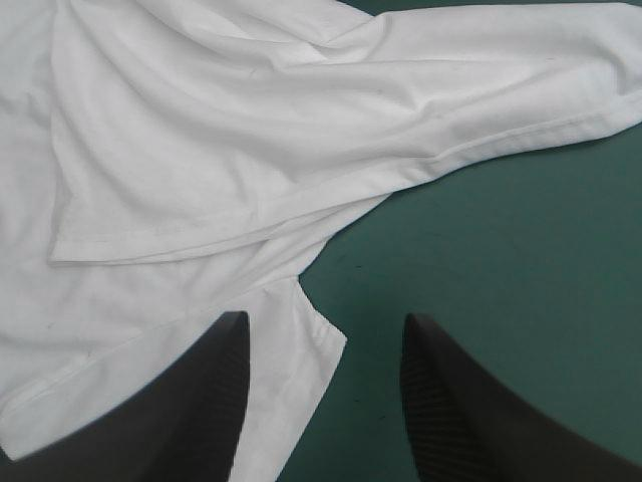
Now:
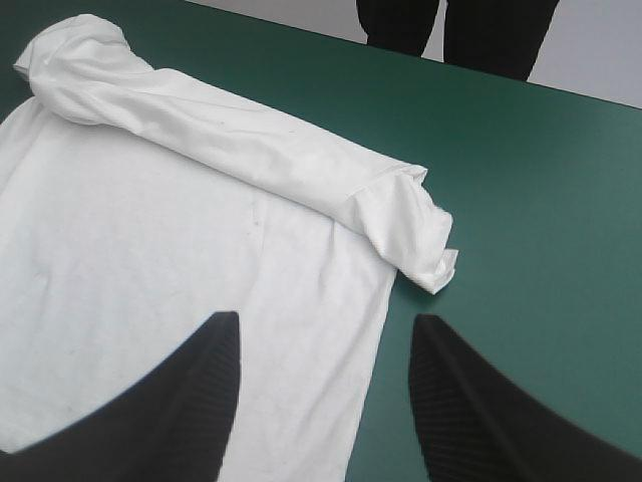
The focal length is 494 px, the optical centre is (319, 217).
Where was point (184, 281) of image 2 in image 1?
[235, 85]
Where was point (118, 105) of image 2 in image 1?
out of view
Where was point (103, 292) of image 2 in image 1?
[139, 97]
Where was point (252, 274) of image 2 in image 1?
[321, 77]
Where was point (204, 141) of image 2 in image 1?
out of view
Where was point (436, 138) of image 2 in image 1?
out of view
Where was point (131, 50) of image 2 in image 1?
out of view
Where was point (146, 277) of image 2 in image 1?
[189, 79]
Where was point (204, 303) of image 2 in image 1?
[262, 114]
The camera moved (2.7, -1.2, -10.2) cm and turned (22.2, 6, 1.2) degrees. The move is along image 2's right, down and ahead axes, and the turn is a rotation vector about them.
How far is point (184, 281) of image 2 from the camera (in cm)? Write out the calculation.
In image 1: (235, 85)
Lens distortion: small
Corrected for the turn = (235, 85) rotated by (-22.2, -6, -1.2) degrees = (182, 281)
Disparity in x = 182 − 184 = -2 px, too small to triangulate
Estimated depth ≈ 47.7 cm
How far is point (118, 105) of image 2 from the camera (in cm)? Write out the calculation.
In image 1: out of view, so can't triangulate
Estimated depth ≈ 58.4 cm
